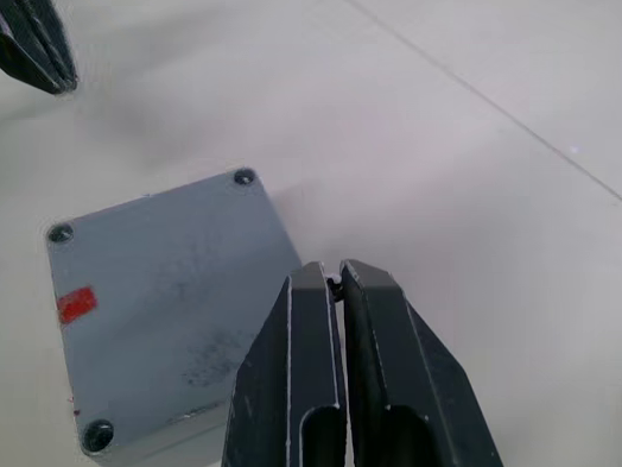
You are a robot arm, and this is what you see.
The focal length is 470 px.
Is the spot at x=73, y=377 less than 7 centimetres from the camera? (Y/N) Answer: N
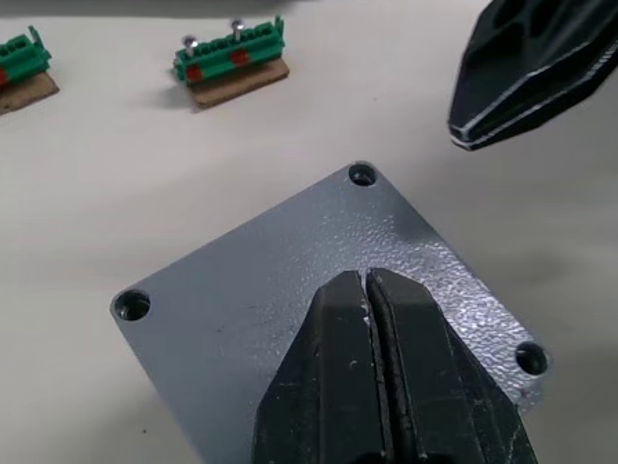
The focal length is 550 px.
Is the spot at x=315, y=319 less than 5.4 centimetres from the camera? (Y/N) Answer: N
